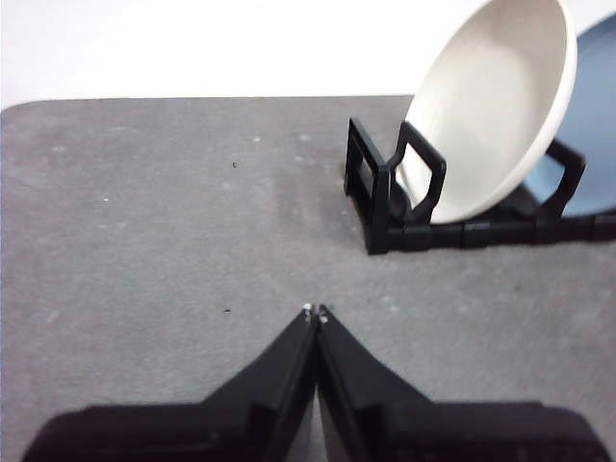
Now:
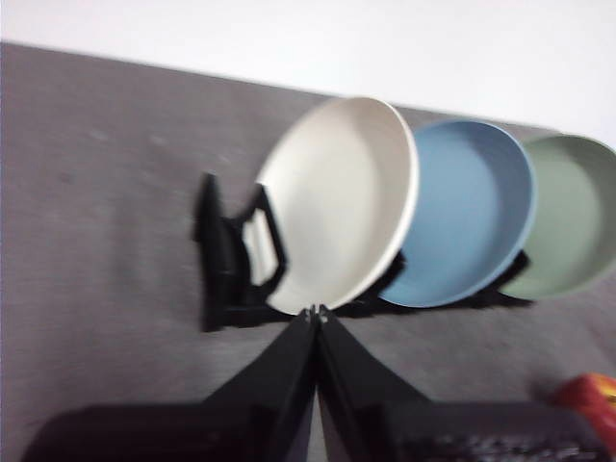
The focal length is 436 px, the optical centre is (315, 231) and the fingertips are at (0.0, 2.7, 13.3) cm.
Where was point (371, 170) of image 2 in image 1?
[520, 69]
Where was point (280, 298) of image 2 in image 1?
[443, 216]
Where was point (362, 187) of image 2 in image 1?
[515, 86]
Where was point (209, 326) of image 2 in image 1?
[373, 250]
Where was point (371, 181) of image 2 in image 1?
[524, 75]
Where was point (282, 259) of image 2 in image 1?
[436, 164]
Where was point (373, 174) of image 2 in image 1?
[524, 70]
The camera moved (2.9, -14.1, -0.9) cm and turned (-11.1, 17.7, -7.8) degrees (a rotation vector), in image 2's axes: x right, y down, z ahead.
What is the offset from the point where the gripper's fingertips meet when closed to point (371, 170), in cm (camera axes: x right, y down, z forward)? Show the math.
Match in image 1: (520, 69)
Lens distortion: small
With the camera's turn undone = (520, 69) rotated by (11.1, -17.7, 7.8) degrees = (407, 8)
Parallax in y = 8 - 170 = -162 px
Pixels from centre = 8 - 231 = -223 px
Depth = (focal length * move down - pixels from centre * move ahead) / parallax = (436 * (-14.1) - (-223) * (-0.9)) / (-162) = (-6147.6 - 200.7) / (-162) = -6348.3 / (-162) = 39.2 cm
Right of the camera = (x - centre x) * depth / focal length = (371 - 315) * 39.2 / 436 = 5.0 cm
Down from the camera = (y - centre y) * depth / focal length = (170 - 231) * 39.2 / 436 = -5.5 cm
From the fingertips = (right, down, depth) - fingertips = (5.0, -5.5, 39.2) - (0.0, 2.7, 13.3) = (5.0, -8.2, 25.9) cm
If I closed now, would that point be between the fingertips? no
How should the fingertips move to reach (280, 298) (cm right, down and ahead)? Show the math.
Match in image 1: (443, 216)
Lens distortion: small
With the camera's turn undone = (443, 216) rotated by (11.1, -17.7, 7.8) degrees = (313, 140)
Parallax in y = 140 - 298 = -158 px
Pixels from centre = 140 - 231 = -91 px
Depth = (focal length * move down - pixels from centre * move ahead) / parallax = (436 * (-14.1) - (-91) * (-0.9)) / (-158) = (-6147.6 - 81.9) / (-158) = -6229.5 / (-158) = 39.4 cm
Right of the camera = (x - centre x) * depth / focal length = (280 - 315) * 39.4 / 436 = -3.2 cm
Down from the camera = (y - centre y) * depth / focal length = (298 - 231) * 39.4 / 436 = 6.1 cm
From the fingertips = (right, down, depth) - fingertips = (-3.2, 6.1, 39.4) - (0.0, 2.7, 13.3) = (-3.2, 3.4, 26.1) cm
If I closed now, would that point be between the fingertips? no
